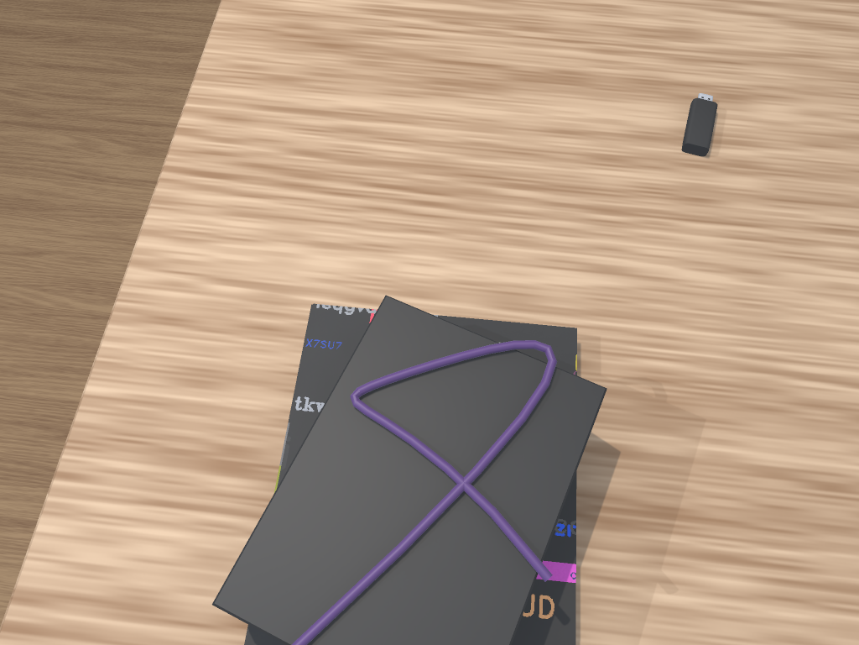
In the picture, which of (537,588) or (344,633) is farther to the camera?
(537,588)

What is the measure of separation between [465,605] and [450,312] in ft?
0.47

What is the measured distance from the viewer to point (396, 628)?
0.22m

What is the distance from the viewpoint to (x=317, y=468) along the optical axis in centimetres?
24.6

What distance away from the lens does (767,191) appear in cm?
36.1

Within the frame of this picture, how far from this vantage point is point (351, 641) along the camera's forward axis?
22.1 centimetres

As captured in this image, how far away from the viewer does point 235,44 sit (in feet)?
1.33

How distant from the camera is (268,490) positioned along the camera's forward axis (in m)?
0.29

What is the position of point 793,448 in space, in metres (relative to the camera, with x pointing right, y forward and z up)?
(0.162, 0.300, -0.056)

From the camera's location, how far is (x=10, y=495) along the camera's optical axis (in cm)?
100.5

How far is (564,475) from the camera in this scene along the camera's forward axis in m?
0.24

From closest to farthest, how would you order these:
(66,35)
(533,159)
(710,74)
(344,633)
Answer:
1. (344,633)
2. (533,159)
3. (710,74)
4. (66,35)

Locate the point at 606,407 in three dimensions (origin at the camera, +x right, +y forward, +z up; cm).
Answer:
(8.1, 30.8, -3.9)

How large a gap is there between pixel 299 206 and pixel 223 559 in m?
0.18

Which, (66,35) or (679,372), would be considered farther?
(66,35)

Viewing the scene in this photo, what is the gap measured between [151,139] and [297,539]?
1247 millimetres

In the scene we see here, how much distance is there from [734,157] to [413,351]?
0.745ft

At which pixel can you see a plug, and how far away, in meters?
[700,125], 0.370 meters
